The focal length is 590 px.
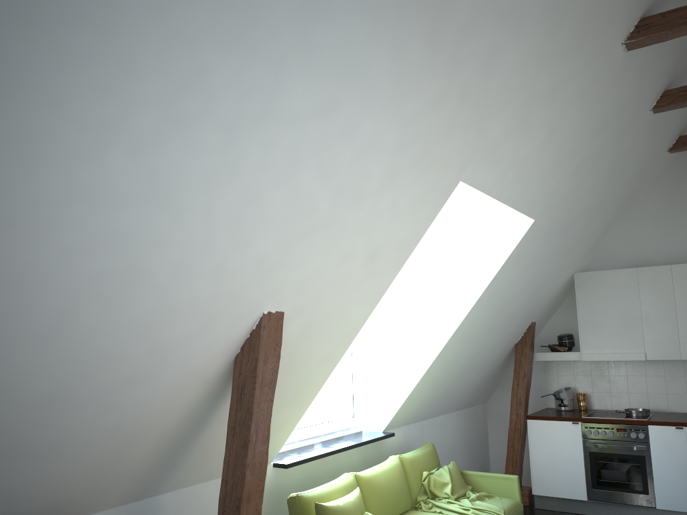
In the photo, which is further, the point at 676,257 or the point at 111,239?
the point at 676,257

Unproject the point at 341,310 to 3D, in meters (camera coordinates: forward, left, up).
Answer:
(3.27, 0.01, -0.29)

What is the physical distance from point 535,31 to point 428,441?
13.2 feet

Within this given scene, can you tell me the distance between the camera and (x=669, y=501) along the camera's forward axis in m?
5.31

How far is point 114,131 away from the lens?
171cm

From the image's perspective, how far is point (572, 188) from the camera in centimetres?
465

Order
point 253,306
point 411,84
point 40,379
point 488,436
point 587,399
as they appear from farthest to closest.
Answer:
point 488,436 → point 587,399 → point 253,306 → point 411,84 → point 40,379

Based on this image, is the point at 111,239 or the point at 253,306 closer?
the point at 111,239

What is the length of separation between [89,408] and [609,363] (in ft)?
18.4

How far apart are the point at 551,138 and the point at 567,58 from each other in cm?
61

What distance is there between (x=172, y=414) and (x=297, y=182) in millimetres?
1255

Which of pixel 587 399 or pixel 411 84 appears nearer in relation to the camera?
pixel 411 84

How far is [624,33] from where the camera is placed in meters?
3.63

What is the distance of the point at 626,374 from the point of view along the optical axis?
627cm

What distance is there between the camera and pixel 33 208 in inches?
66.1

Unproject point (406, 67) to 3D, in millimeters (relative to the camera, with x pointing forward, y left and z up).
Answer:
(2421, -258, 774)

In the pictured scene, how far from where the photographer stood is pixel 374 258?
318cm

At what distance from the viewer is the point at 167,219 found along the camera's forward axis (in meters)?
2.04

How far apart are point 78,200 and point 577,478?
552cm

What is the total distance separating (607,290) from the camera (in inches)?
237

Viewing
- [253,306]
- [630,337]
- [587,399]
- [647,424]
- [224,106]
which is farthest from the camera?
[587,399]

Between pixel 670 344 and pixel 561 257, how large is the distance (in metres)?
1.36

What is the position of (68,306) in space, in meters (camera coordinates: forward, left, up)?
(1.97, 0.91, -0.16)
